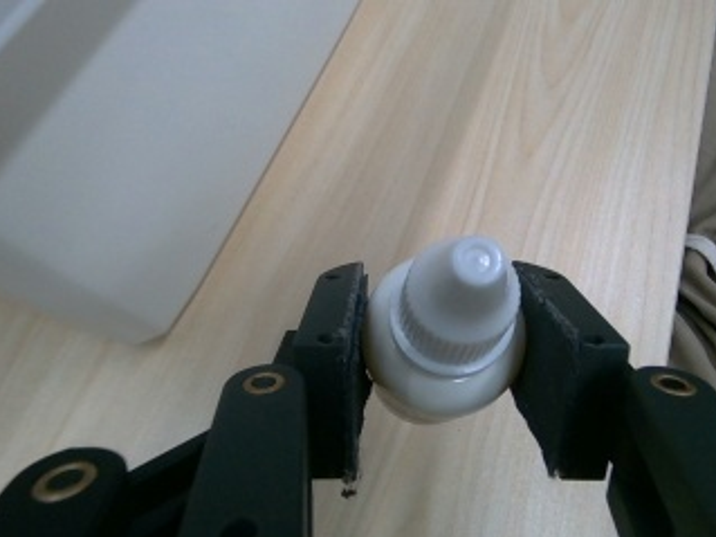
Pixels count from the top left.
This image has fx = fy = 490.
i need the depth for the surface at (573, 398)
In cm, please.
7.3
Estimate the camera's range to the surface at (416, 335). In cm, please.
8.2
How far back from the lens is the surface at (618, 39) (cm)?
22.6
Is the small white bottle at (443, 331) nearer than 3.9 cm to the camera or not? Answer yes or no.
No.
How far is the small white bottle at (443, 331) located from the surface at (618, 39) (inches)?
8.7
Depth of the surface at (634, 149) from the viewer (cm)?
20.3
